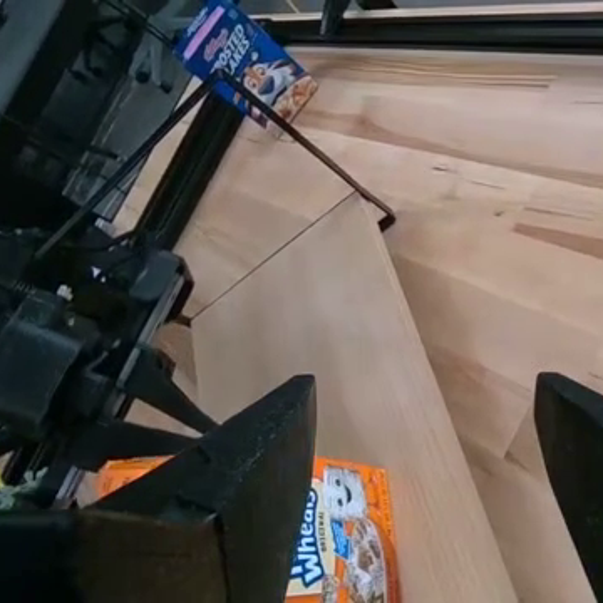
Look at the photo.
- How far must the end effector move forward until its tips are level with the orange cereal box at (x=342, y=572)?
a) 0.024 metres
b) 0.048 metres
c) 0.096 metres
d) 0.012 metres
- c
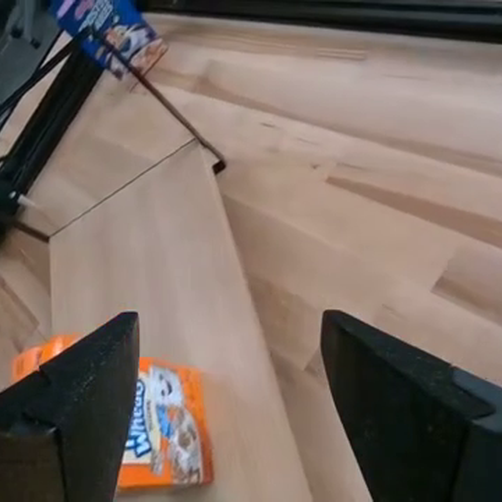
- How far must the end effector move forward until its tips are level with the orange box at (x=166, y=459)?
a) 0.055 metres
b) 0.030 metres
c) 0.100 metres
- c
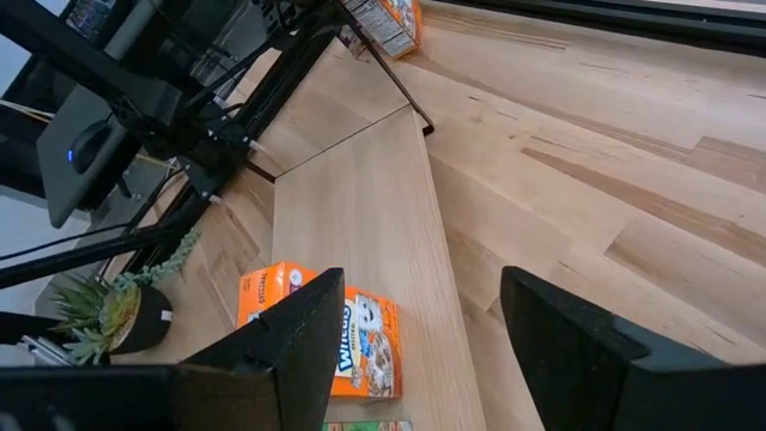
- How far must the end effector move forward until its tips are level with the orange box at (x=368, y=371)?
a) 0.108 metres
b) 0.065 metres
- a
